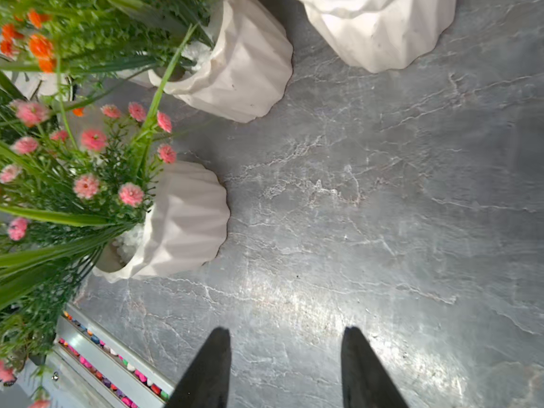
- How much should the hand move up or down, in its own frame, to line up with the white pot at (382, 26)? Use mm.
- 75 millimetres up.
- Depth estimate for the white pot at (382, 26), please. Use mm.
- 168 millimetres.
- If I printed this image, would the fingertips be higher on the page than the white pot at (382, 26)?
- No.
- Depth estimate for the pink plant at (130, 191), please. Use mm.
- 148 millimetres.
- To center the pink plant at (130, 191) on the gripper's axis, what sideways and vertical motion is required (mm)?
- 72 millimetres to the left; 13 millimetres up.
